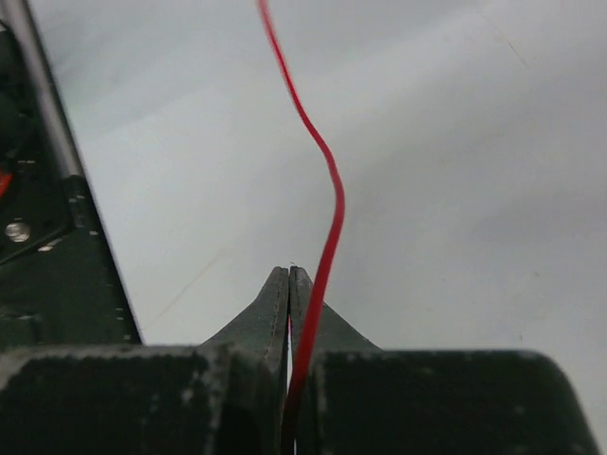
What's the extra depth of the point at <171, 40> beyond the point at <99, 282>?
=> 2.0 inches.
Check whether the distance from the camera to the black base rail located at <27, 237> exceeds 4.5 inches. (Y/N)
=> Y.
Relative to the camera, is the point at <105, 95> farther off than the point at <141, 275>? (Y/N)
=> Y.
